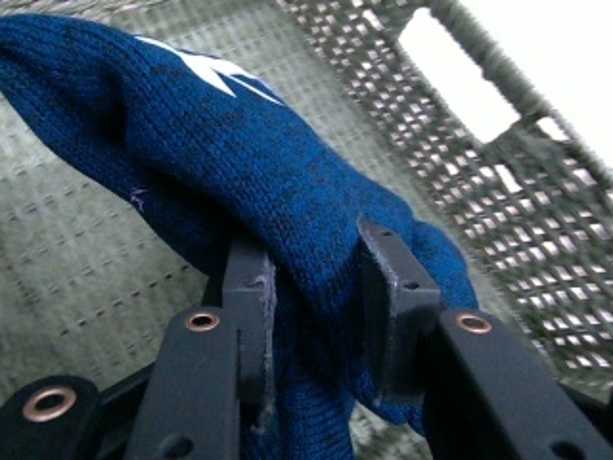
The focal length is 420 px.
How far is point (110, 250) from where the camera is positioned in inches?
9.03

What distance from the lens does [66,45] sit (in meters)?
0.08

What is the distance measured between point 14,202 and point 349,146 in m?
0.21

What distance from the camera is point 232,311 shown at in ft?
0.24

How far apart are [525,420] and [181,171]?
72mm

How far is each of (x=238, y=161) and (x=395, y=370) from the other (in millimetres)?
51

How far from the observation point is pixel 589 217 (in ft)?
0.70

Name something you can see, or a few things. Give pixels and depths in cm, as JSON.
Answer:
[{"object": "dark blue knitted hat", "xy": [253, 181], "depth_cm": 8.6}, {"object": "woven basket", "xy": [531, 192], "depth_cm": 23.1}]

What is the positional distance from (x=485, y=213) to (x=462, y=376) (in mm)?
225

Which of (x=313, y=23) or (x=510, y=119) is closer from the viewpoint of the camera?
(x=510, y=119)

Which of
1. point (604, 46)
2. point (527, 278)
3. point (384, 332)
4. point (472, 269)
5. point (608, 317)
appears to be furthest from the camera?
point (604, 46)

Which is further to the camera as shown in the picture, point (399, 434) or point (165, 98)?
point (399, 434)

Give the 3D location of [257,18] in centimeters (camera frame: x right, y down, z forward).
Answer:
(-3.8, -16.3, 31.5)

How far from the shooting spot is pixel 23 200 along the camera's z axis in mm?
226

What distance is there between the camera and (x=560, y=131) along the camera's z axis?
0.20 metres

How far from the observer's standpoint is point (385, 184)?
29.4cm

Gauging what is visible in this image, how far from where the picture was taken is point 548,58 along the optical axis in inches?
15.62

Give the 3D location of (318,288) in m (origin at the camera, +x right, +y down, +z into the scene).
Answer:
(0.002, 0.013, 0.090)
